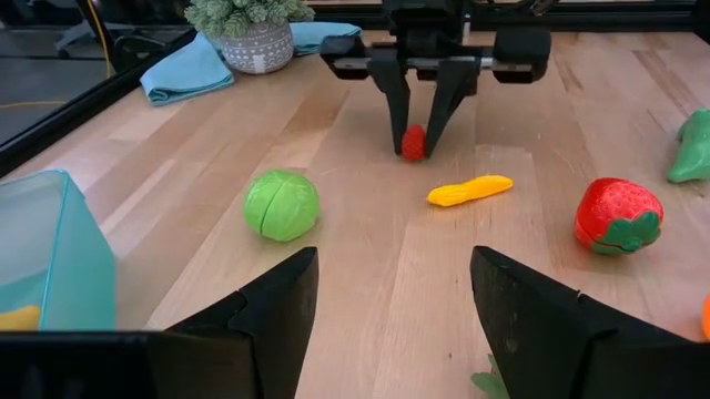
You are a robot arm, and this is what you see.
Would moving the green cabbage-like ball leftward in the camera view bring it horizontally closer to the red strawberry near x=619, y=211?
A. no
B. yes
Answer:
A
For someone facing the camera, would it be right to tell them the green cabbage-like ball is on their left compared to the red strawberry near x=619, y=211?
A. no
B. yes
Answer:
A
